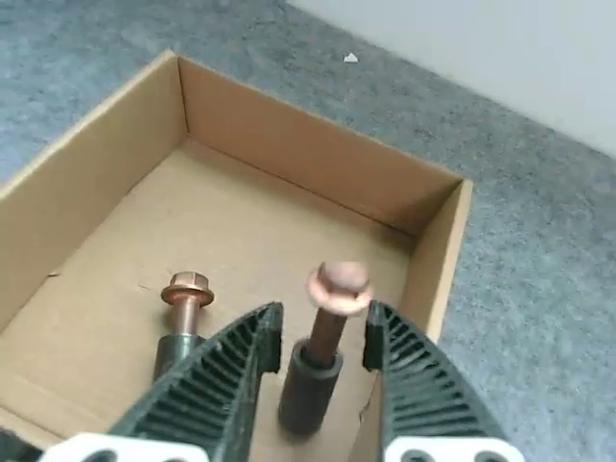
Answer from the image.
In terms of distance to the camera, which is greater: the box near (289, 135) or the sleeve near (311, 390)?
The box
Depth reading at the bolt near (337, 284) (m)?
Approx. 0.107 metres
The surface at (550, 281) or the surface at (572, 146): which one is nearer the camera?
The surface at (550, 281)
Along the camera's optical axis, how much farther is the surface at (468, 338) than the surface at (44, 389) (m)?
Approx. 0.049 metres
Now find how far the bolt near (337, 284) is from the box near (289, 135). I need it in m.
Approx. 0.123 metres
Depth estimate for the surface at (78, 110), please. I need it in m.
Approx. 0.243 metres
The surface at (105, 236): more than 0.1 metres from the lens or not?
Yes
